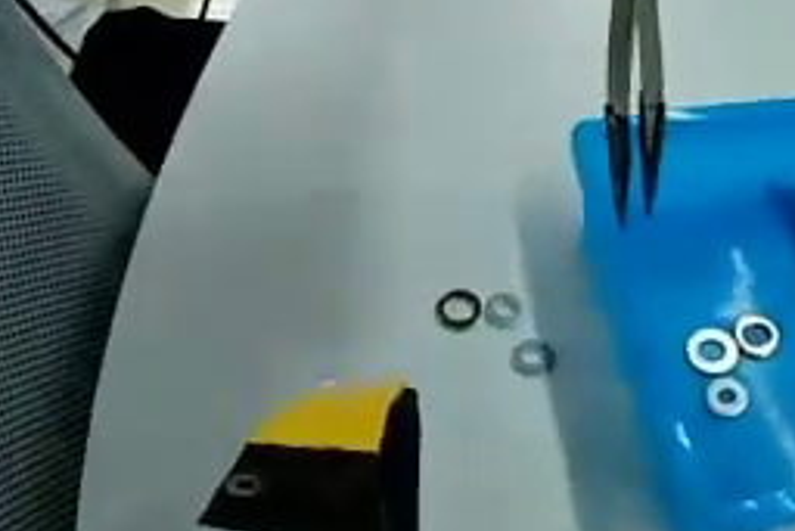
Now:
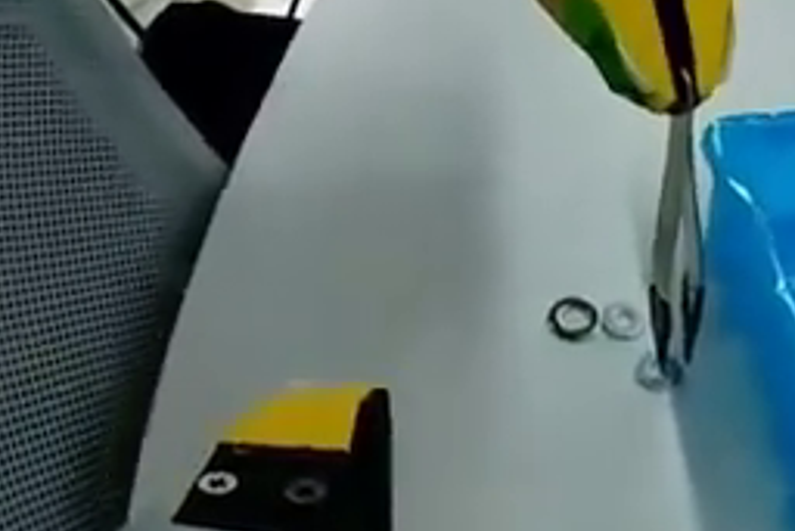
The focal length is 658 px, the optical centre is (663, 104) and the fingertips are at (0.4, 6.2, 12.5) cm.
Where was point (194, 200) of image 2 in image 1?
[121, 216]
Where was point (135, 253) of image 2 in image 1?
[72, 271]
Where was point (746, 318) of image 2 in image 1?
[619, 305]
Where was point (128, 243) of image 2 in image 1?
[66, 263]
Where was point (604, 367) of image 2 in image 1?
[486, 354]
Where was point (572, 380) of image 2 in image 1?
[458, 366]
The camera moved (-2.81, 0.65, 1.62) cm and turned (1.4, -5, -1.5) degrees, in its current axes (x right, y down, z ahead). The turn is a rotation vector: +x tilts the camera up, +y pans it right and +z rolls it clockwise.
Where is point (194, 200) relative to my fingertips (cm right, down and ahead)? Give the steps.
Same point in image 1: (121, 216)
Lens distortion: too large to triangulate
Estimated depth ≈ 25.0 cm
Right of the camera ≈ -22.0 cm
Down from the camera ≈ 4.5 cm
From the fingertips = (right, down, depth) − fingertips = (-22.0, 4.5, 25.0) − (0.4, 6.2, 12.5) = (-22.4, -1.7, 12.5) cm
Between the fingers? no
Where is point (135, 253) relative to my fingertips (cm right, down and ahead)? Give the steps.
Same point in image 1: (72, 271)
Lens distortion: too large to triangulate
Estimated depth ≈ 21.1 cm
Right of the camera ≈ -22.8 cm
Down from the camera ≈ 6.4 cm
From the fingertips = (right, down, depth) − fingertips = (-22.8, 6.4, 21.1) − (0.4, 6.2, 12.5) = (-23.2, 0.2, 8.6) cm
Between the fingers? no
